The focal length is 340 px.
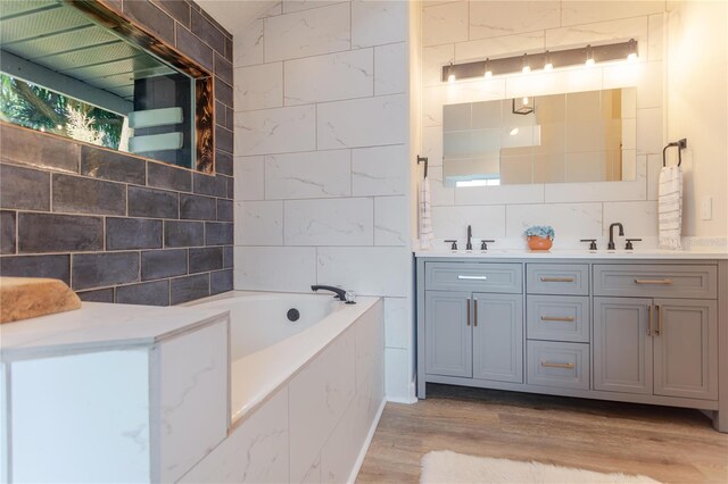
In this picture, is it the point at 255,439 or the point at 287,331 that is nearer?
the point at 255,439

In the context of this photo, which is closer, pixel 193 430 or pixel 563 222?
pixel 193 430

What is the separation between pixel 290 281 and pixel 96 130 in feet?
4.13

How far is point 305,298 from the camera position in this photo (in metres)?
2.06

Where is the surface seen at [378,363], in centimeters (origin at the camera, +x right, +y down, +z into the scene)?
(8, 68, 188)

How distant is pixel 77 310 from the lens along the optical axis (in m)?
0.69

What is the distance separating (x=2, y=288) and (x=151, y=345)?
0.32m

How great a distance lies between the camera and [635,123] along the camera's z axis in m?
2.27

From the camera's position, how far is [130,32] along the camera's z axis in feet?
5.12

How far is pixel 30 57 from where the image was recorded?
121 cm

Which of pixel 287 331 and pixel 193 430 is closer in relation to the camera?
pixel 193 430

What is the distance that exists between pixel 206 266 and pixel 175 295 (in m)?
0.29

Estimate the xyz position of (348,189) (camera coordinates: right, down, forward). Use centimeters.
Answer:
(-10, -33, 208)

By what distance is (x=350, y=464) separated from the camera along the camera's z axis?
1364 millimetres

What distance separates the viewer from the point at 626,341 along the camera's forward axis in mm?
1790

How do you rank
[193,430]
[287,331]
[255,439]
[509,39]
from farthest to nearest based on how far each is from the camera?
[509,39]
[287,331]
[255,439]
[193,430]

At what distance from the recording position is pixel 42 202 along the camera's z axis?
1.19 m

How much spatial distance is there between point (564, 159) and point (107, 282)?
2.76 m

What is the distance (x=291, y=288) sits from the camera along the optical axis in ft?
7.27

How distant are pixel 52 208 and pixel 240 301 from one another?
100 centimetres

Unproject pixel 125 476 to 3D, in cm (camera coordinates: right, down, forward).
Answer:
(-35, 35, 50)

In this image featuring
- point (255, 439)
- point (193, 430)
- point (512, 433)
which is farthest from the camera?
point (512, 433)

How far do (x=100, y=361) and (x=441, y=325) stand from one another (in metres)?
1.79
